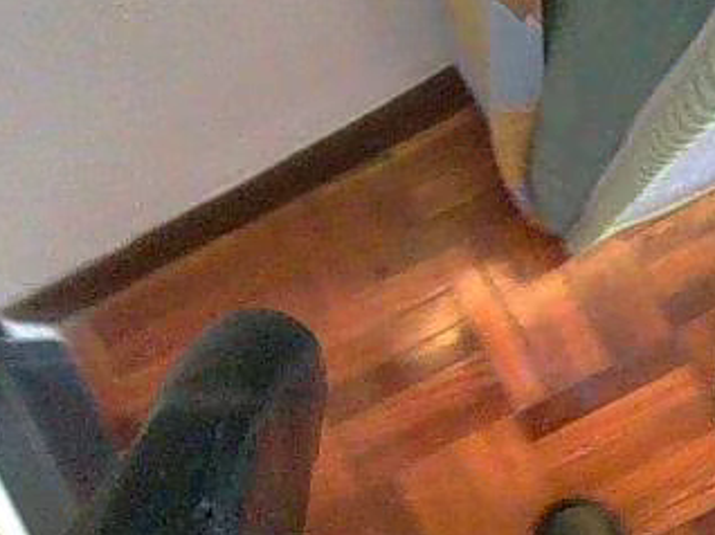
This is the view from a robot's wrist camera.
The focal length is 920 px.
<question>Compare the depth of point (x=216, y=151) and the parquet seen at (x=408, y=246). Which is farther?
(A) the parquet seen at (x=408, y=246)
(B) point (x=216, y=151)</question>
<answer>A</answer>
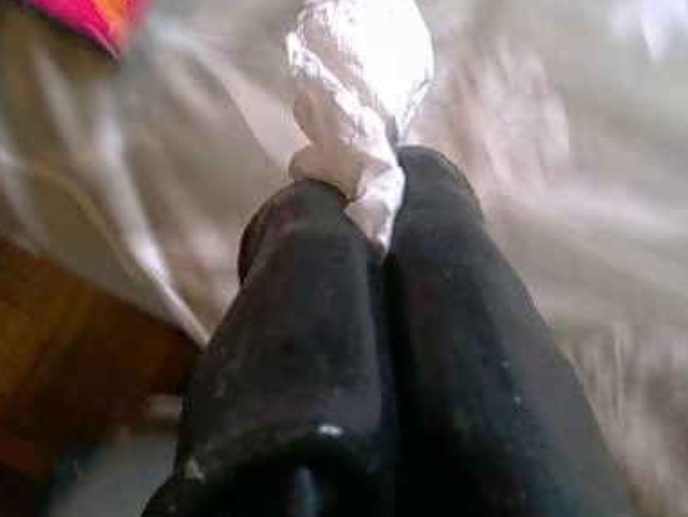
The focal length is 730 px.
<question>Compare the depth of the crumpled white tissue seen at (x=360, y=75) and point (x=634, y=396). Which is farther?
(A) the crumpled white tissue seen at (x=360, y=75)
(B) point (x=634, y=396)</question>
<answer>B</answer>
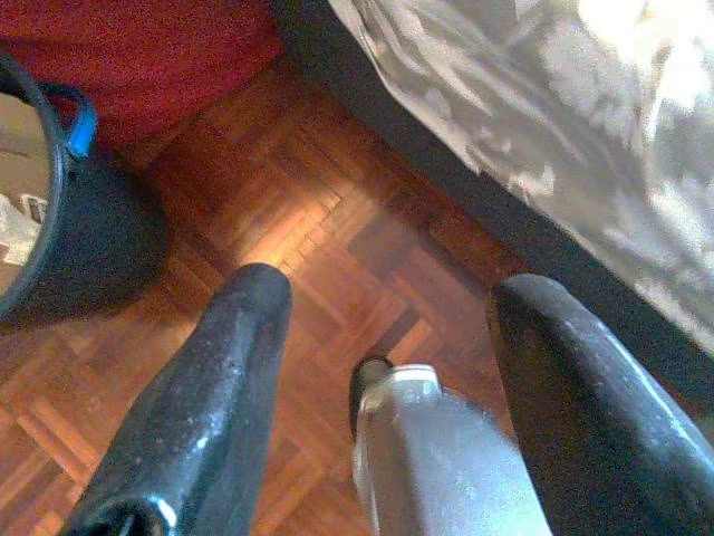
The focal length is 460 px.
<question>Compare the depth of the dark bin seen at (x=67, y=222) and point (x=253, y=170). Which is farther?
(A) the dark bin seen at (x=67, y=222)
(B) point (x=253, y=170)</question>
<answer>B</answer>
